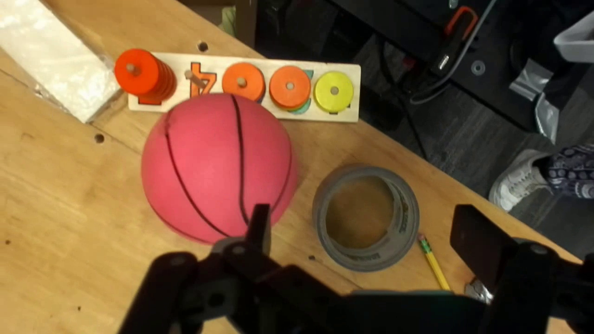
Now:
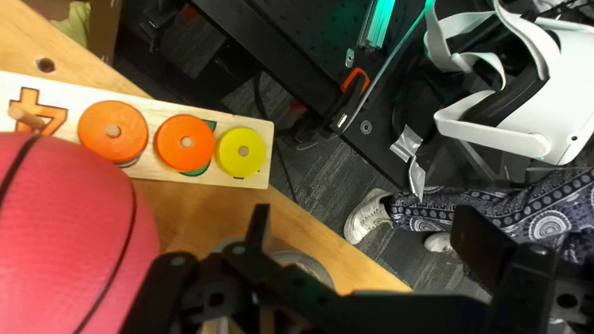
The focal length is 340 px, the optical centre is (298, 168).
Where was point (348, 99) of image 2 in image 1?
[451, 40]
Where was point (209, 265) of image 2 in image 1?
on the gripper
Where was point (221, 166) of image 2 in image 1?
[318, 104]
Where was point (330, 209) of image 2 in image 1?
[470, 174]
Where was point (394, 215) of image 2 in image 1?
[553, 180]
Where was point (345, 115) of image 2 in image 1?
[447, 55]
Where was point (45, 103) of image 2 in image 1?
[204, 70]
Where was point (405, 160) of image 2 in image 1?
[531, 99]
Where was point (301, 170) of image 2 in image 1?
[435, 134]
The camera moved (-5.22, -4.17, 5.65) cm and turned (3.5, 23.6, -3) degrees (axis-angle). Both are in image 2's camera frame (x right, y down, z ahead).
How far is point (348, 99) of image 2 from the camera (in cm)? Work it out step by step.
Match in image 1: (451, 40)
Lens distortion: small
Corrected for the turn = (451, 40) rotated by (-3.5, -23.6, 3) degrees = (306, 78)
Parallax in x = 306 - 348 = -42 px
Pixels from centre = 306 - 298 = 8 px
Depth = (focal length × move right - pixels from centre × move ahead) / parallax = (340 × (-5.22) - 8 × 5.65) / (-42) = (-1774.8 - 45.2) / (-42) = -1820 / (-42) = 43.3 cm
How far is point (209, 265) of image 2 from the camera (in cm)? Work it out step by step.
Match in image 1: it moves with the camera, so can't triangulate
Depth ≈ 11.4 cm
